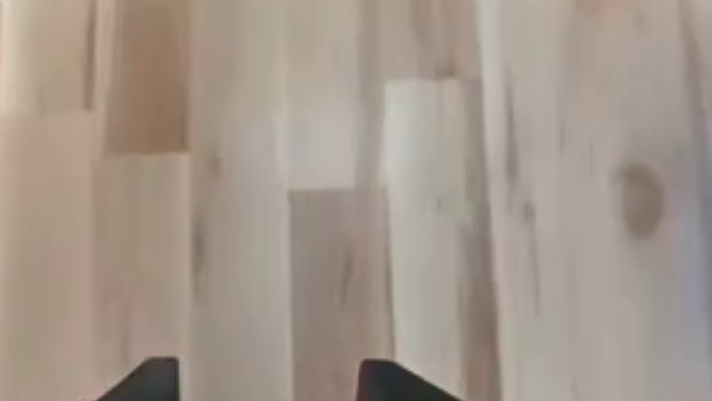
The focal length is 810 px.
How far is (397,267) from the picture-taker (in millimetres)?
368

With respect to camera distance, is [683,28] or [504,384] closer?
[504,384]

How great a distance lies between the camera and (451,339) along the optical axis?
0.36 m

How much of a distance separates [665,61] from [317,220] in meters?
0.18

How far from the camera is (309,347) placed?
35.5cm

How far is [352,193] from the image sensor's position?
0.37 meters

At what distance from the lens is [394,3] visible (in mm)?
395

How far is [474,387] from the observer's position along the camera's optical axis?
14.18 inches

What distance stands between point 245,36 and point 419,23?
0.268 feet

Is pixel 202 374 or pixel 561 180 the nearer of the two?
pixel 202 374

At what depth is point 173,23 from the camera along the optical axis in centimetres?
38.0

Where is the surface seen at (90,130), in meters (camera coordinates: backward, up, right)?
(-0.363, 0.033, -0.123)

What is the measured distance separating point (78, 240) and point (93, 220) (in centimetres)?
1.1

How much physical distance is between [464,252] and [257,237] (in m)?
0.09

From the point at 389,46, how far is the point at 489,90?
0.05 meters

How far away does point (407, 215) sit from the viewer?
1.225ft

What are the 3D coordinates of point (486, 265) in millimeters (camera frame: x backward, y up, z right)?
(-373, -29, 56)

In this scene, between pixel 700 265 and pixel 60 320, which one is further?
pixel 700 265

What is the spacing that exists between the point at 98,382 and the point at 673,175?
273 millimetres

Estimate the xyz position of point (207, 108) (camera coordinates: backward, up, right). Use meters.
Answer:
(-0.373, 0.043, -0.069)

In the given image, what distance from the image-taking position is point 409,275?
0.37 meters
